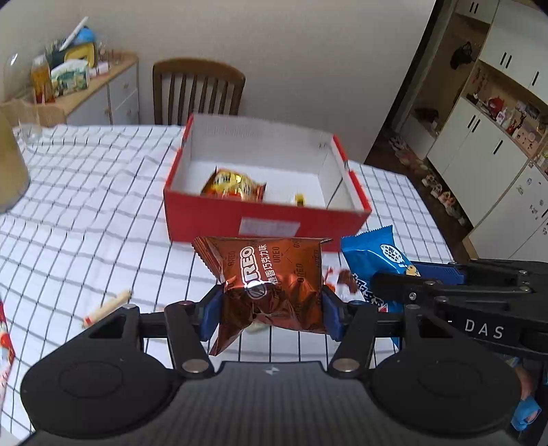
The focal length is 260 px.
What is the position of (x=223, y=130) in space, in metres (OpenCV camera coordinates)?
(-0.089, -0.182, 0.445)

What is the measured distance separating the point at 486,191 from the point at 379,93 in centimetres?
134.8

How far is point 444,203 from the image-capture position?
202.0 cm

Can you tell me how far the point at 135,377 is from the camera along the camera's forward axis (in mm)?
49

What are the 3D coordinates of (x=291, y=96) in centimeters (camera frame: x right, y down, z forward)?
(9.9, -63.3, 111.1)

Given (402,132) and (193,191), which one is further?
(402,132)

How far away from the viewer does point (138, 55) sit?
2.811 feet

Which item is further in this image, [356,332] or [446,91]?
[446,91]

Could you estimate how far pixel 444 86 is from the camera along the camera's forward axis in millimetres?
2155

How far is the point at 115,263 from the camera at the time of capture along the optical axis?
0.32 metres

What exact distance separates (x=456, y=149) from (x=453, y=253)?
0.98m

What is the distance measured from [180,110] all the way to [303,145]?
898mm

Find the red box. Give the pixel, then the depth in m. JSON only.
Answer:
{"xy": [263, 219], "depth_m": 0.332}

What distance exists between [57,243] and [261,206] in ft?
1.11

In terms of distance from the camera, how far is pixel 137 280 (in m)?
0.31

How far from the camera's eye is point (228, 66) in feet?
2.97

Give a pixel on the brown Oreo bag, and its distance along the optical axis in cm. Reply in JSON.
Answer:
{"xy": [270, 274], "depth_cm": 13.2}

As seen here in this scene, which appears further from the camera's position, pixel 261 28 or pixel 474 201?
pixel 474 201

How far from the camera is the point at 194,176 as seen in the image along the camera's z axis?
0.47 m
